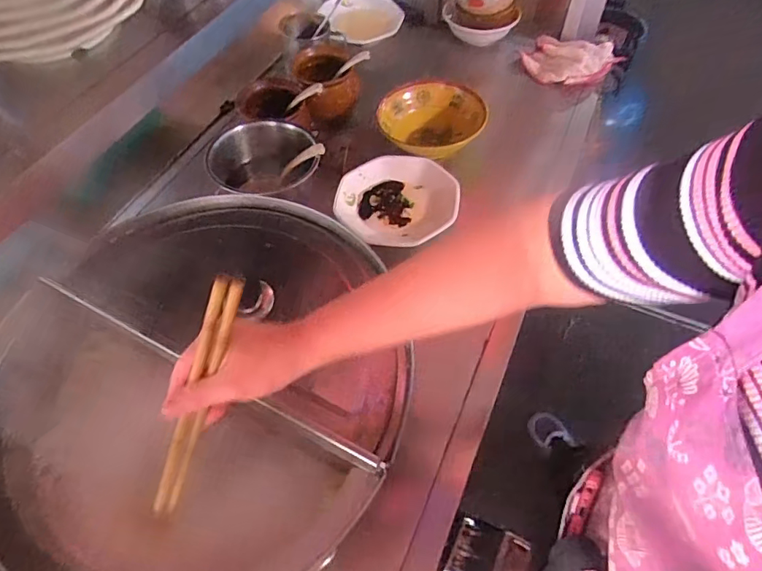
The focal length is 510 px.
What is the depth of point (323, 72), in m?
0.834
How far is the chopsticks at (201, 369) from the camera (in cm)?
39.9
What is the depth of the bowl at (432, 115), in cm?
82.5
